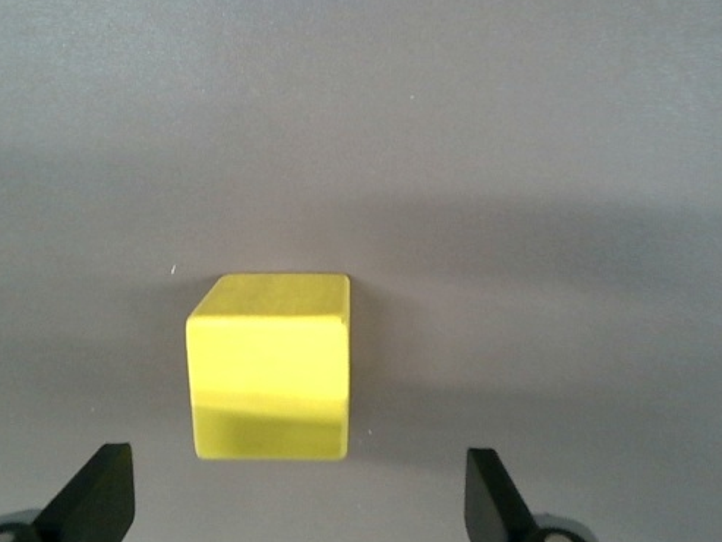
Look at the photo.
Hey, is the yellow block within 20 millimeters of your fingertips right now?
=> no
